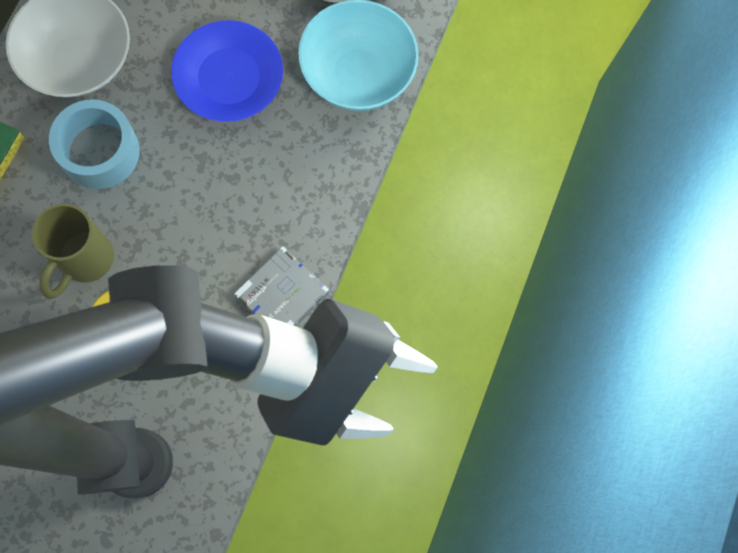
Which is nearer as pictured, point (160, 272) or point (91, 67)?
point (160, 272)

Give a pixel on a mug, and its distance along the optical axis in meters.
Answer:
[65, 240], 1.077 meters

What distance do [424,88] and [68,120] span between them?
2.975 feet

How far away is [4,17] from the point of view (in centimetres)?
151.8

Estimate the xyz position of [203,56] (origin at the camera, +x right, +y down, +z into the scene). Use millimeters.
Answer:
(-214, -285, 1149)

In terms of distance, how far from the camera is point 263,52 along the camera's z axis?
3.762 feet

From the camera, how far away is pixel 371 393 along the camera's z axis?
1667mm

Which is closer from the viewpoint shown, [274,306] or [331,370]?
[331,370]

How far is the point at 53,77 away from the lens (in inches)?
44.60

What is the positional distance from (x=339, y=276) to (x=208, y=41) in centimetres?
35.4

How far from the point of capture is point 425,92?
1.823 m

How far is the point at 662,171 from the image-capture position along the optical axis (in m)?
0.933

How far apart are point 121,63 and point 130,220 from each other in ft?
0.641

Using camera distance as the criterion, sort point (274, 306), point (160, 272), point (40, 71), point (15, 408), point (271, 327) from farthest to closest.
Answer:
point (40, 71)
point (274, 306)
point (271, 327)
point (160, 272)
point (15, 408)

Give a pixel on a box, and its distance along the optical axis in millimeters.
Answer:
(282,289), 1057 millimeters

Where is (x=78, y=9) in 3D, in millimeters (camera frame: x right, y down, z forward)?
(-373, -343, 1140)

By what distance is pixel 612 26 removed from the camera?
1.879 m

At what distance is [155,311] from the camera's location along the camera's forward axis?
0.555 meters

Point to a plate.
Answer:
(227, 71)

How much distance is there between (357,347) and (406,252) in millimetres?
1102
